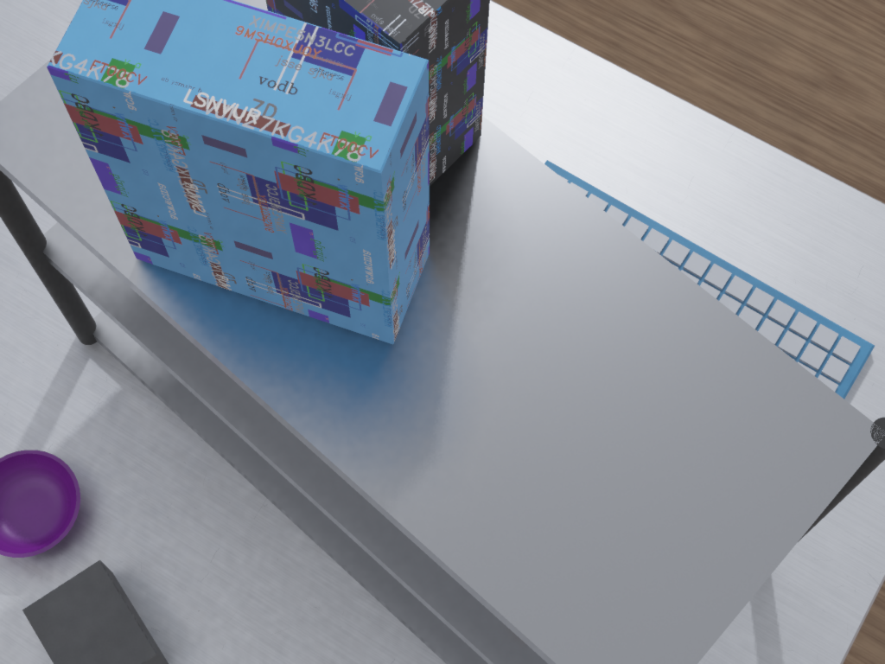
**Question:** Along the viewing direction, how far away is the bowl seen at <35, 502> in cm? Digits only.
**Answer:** 104.0

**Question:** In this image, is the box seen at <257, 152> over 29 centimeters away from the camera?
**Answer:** yes

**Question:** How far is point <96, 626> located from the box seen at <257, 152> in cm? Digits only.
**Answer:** 49.1

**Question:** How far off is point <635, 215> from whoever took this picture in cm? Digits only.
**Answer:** 112.2

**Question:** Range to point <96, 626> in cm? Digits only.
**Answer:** 96.4

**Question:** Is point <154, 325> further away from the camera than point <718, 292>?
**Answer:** no

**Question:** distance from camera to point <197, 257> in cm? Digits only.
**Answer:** 73.6

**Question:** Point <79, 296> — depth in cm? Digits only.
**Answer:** 102.8

